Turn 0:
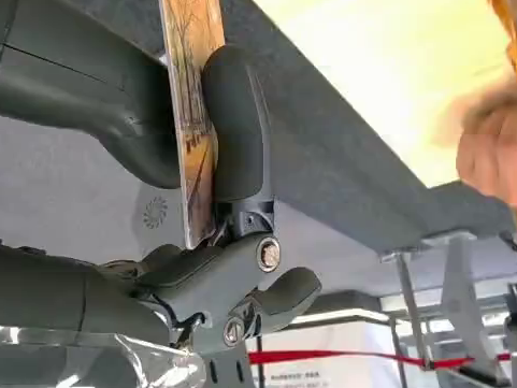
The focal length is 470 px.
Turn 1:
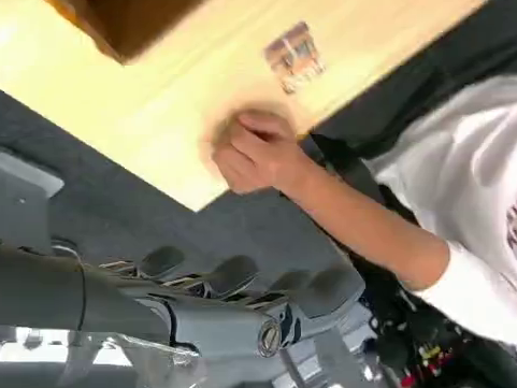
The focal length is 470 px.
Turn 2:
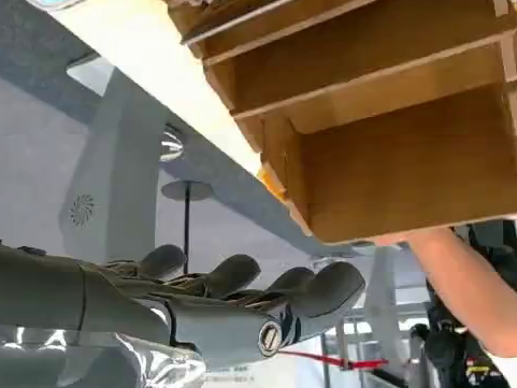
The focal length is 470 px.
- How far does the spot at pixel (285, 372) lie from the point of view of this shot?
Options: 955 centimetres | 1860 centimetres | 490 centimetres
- 490 centimetres
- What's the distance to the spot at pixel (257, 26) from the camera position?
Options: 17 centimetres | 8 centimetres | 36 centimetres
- 17 centimetres
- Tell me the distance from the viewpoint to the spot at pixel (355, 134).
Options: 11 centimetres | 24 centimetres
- 24 centimetres
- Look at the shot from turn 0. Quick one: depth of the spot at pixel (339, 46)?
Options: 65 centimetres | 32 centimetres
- 32 centimetres
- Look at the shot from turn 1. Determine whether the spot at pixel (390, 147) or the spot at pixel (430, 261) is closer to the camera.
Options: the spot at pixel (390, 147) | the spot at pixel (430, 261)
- the spot at pixel (430, 261)
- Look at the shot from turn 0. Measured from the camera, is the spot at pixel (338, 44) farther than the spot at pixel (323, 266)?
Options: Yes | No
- No
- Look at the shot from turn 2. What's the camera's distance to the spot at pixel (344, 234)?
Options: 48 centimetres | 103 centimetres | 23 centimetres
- 23 centimetres
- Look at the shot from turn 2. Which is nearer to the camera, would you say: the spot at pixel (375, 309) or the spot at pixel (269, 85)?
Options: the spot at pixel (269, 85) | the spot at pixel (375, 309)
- the spot at pixel (269, 85)
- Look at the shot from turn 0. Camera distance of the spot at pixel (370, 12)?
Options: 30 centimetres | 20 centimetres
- 30 centimetres
